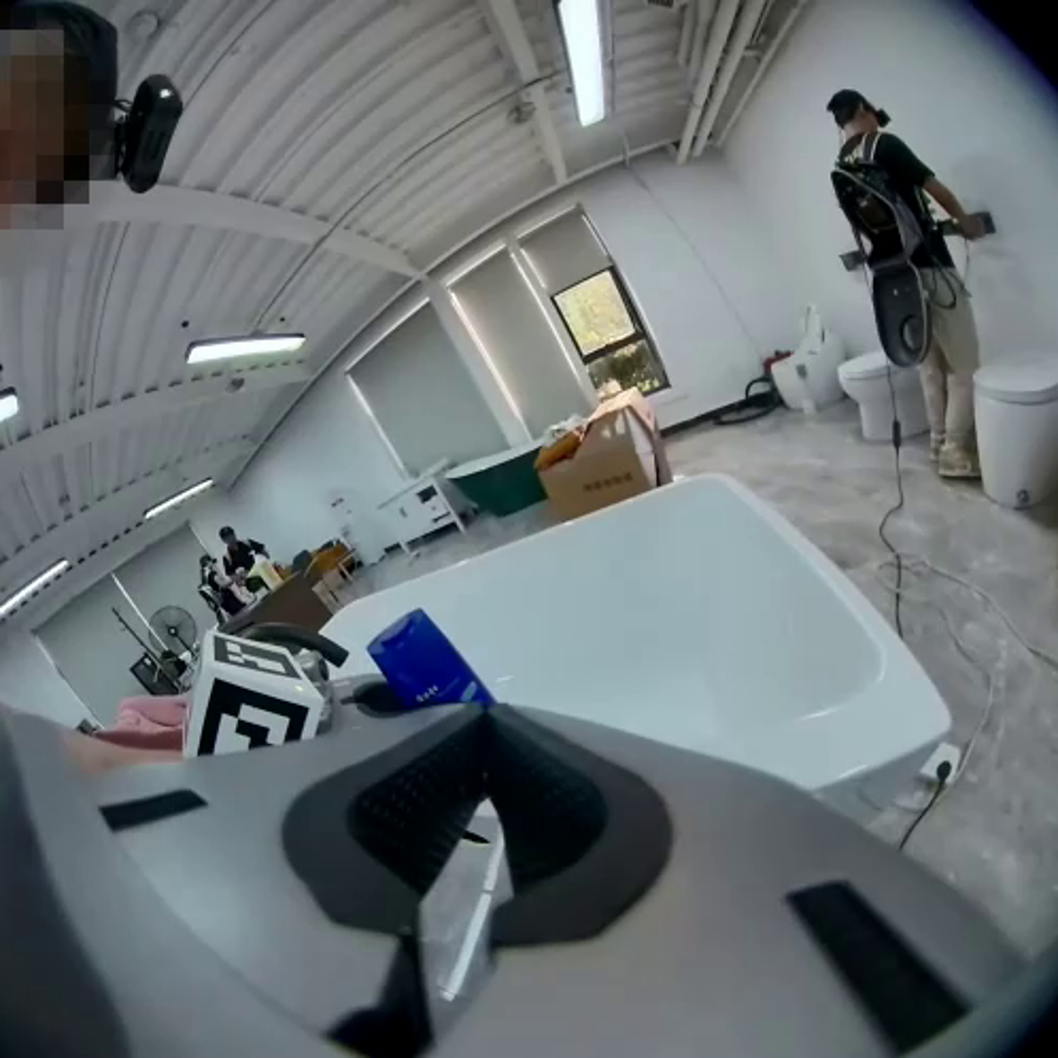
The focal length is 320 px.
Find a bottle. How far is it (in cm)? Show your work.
Location: (428, 659)
Edges: (398, 697), (457, 652)
Size in the image = sqrt((457 - 398)^2 + (697 - 652)^2) = 74 px
Physical size ≈ 5.4 cm
Distance from the camera = focal length * physical size / size in the image = 320 * 5.4 / 74 = 23.4 cm
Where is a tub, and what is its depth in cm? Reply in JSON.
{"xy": [721, 619], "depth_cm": 63.9}
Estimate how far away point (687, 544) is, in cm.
72.9
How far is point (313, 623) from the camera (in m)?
2.094
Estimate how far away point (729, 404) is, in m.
2.672
